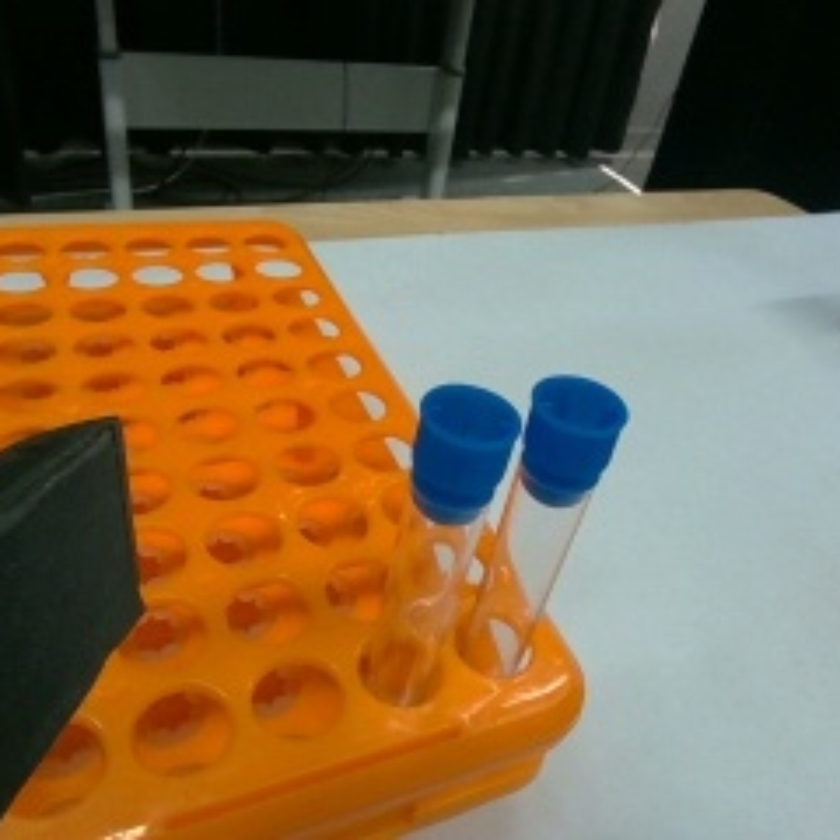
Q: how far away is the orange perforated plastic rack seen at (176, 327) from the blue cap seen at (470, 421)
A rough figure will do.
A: ~163 mm.
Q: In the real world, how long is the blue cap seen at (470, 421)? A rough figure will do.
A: ~23 mm.
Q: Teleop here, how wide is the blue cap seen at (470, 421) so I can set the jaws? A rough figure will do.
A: ~14 mm.
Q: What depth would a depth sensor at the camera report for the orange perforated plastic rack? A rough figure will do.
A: ~252 mm.
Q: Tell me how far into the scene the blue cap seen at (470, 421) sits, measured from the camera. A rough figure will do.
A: ~120 mm.
